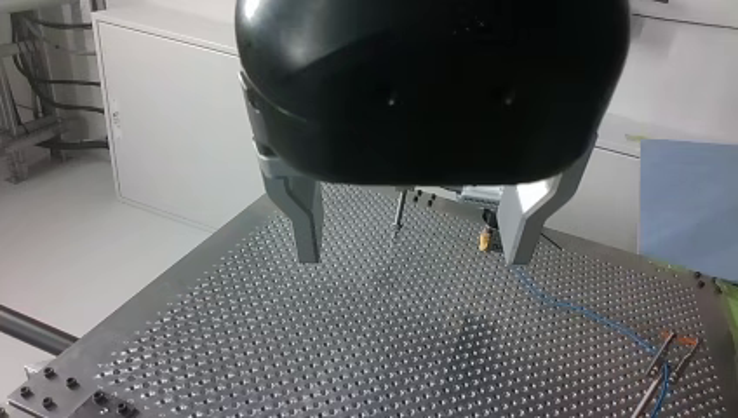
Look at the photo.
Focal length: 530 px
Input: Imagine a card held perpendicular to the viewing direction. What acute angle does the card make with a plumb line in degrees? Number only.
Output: 31
